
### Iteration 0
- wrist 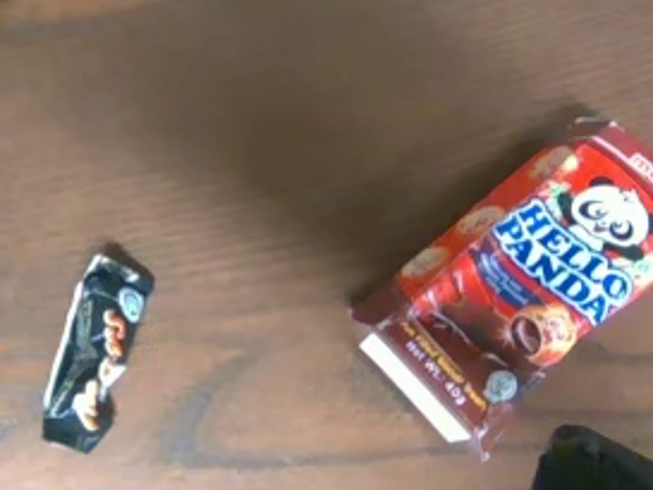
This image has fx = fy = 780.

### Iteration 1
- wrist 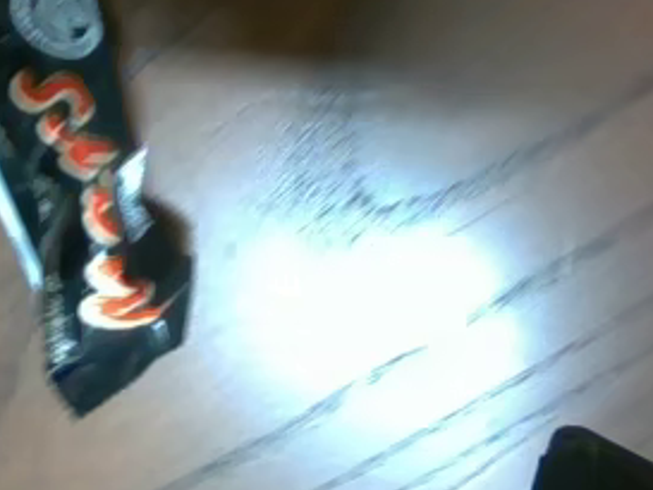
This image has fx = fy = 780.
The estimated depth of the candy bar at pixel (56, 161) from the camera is 11.6 centimeters.
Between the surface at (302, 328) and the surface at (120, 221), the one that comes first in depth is the surface at (120, 221).
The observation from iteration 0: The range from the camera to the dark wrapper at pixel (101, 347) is 31.6 centimeters.
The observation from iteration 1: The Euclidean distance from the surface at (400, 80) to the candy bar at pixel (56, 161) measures 6.3 centimeters.
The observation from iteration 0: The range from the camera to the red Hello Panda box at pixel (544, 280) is 33.8 centimeters.
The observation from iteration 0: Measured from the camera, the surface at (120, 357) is 32.5 centimeters away.
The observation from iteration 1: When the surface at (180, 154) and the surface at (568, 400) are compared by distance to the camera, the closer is the surface at (180, 154).
